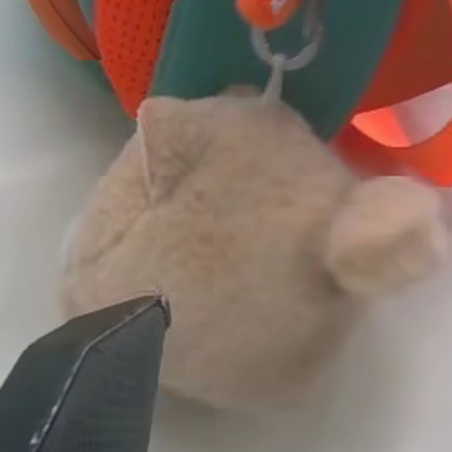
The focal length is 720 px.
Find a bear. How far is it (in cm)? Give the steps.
Location: (231, 255)
Edges: (107, 169), (352, 322)
Span in the image = sqrt((352 - 107)**2 + (322 - 169)**2) = 289 px
True span ~ 6.6 cm
Depth = focal length * true span / span in the image = 720 * 6.6 / 289 = 16.4 cm
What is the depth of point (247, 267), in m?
0.153
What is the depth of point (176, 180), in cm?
15.4
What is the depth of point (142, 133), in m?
0.153
